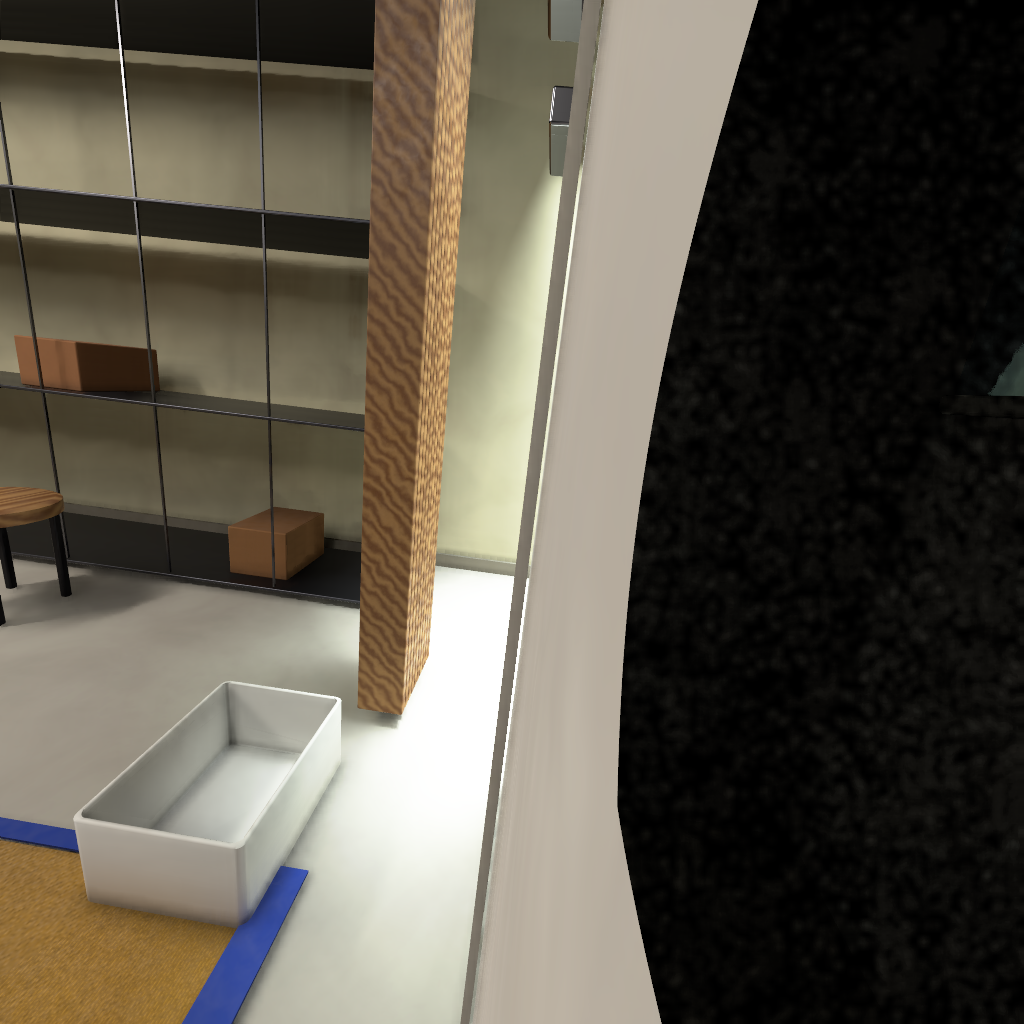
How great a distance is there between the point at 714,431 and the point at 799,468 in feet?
0.696

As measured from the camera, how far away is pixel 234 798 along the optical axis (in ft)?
3.952

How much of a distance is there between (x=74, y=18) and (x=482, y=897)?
3.560m

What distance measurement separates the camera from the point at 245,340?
8.585ft

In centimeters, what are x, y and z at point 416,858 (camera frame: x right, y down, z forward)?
(-23.0, 83.5, 111.8)

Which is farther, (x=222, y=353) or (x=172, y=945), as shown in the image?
(x=222, y=353)

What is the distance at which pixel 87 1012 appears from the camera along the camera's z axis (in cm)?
79.6

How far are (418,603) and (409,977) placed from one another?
34.64 inches

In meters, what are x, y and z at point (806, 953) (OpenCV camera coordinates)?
(0.643, 0.964, 1.013)

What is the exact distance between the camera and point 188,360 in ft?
8.770

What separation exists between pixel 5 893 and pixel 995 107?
8.086 feet

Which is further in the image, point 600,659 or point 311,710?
point 311,710

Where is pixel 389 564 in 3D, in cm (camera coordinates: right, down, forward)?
(-36.1, 15.5, 136.9)

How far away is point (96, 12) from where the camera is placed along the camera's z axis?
199.1cm

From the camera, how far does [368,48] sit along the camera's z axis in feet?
6.631

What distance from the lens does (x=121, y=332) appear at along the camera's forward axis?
8.739 ft

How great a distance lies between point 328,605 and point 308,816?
1.169m

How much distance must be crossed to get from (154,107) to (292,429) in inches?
66.68

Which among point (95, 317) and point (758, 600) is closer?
point (758, 600)

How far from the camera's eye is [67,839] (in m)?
1.056

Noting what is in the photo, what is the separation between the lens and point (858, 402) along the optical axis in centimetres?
100.8

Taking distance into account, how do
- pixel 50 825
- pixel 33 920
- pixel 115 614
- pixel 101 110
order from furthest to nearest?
pixel 101 110
pixel 115 614
pixel 50 825
pixel 33 920

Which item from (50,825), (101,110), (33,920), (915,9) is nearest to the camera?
(915,9)
